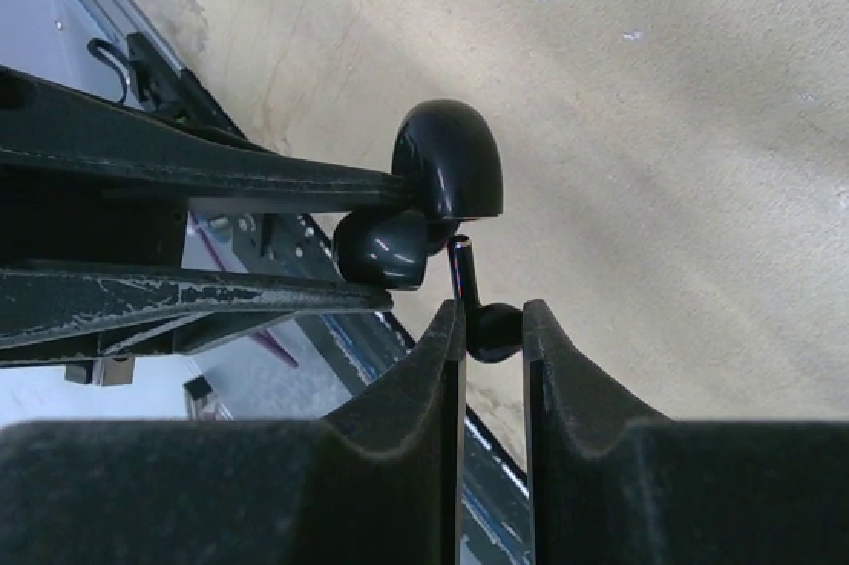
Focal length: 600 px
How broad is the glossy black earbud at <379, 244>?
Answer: 2.2 cm
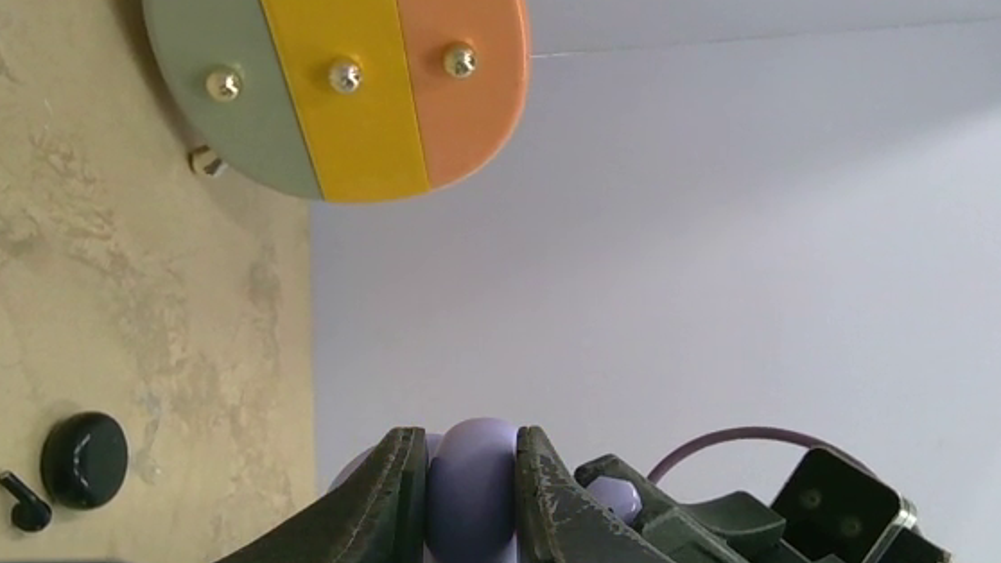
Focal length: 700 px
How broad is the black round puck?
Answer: 4.2 cm
